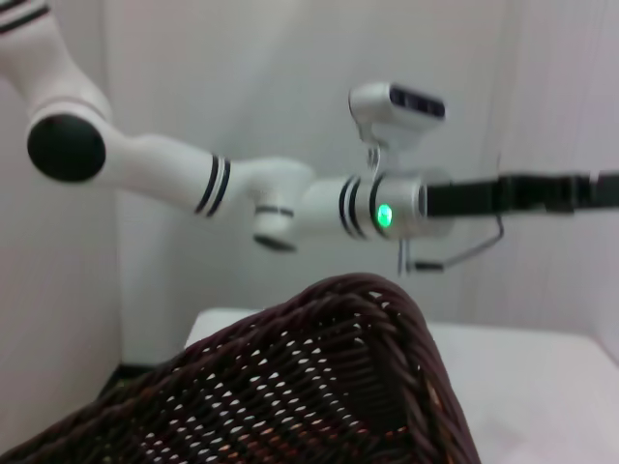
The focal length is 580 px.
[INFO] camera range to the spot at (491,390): 697 mm.
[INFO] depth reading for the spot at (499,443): 608 mm.
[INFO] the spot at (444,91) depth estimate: 1091 mm.
